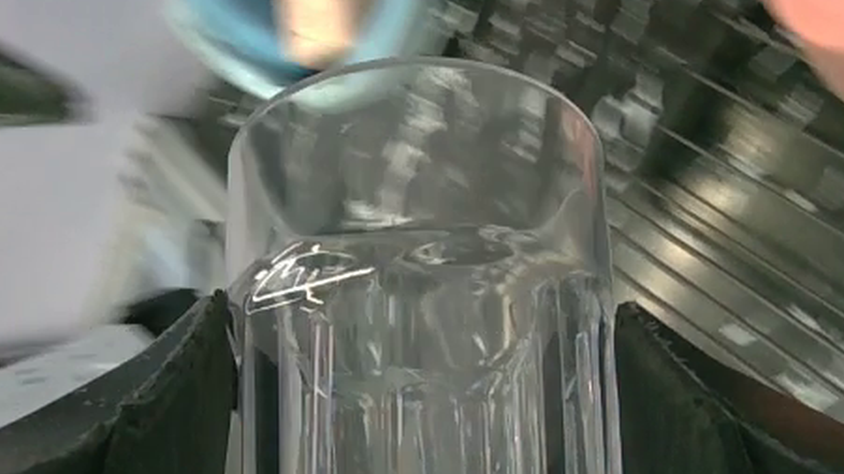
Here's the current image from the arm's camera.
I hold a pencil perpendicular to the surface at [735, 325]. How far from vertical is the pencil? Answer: 0 degrees
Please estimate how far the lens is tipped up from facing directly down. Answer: 39 degrees
